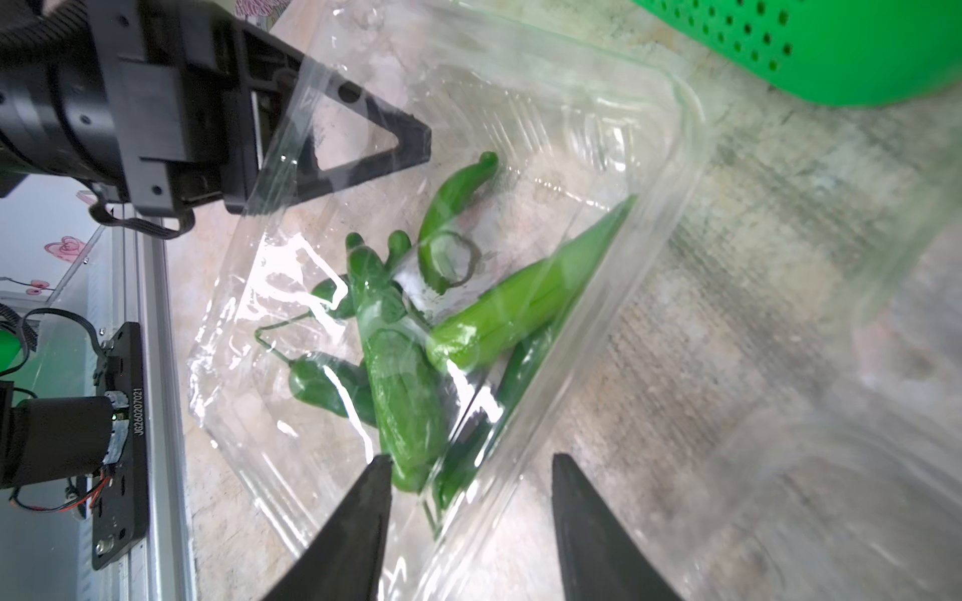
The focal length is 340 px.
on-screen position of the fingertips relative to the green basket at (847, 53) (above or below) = below
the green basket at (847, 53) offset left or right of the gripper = 11.3 centimetres right
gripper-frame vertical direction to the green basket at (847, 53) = up
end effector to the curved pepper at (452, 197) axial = 10.8 centimetres
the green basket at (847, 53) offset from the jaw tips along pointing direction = 5.8 centimetres
